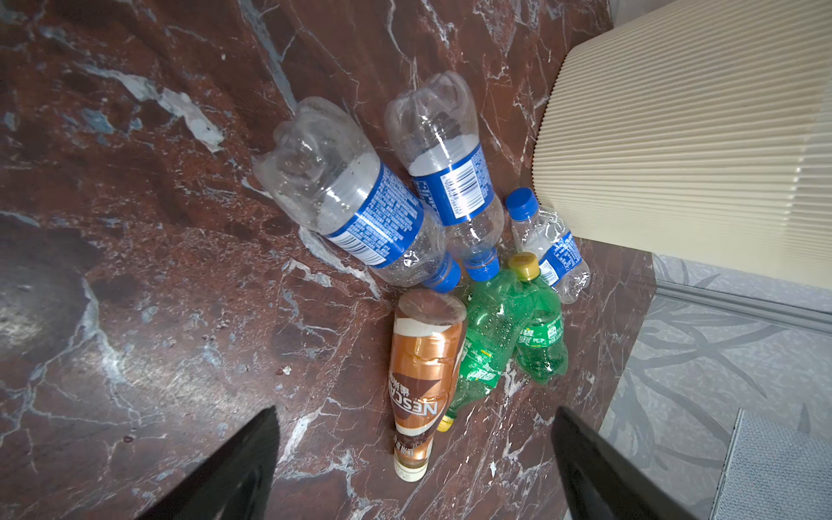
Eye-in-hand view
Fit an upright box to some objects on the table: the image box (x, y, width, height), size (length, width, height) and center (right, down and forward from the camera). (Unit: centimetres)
1. brown Nescafe bottle: [388, 289, 79, 193]; [16.5, 4.2, 6.5]; [-0.6, 10.4, 24.3] cm

